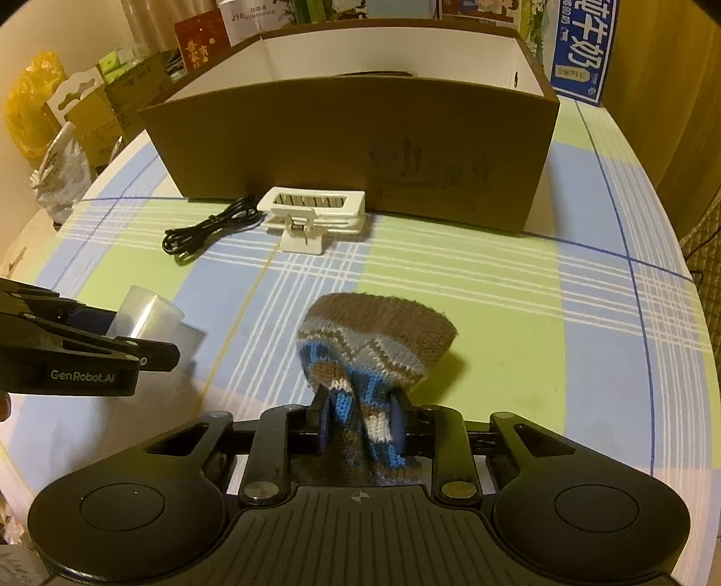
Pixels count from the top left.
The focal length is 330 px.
Which is the more distant of point [156, 247] and point [308, 87]?
point [156, 247]
From where the camera stands, is point [527, 106] or point [97, 445] closer?
point [527, 106]
Estimate how far from the lens point [582, 300] is. (Unit: mm)
209 mm
Is it the case that point [531, 131] lies farther from the camera than point [265, 209]? (Y/N)
N
Can you measure point [531, 131] to point [527, 106], in mm?
18 mm
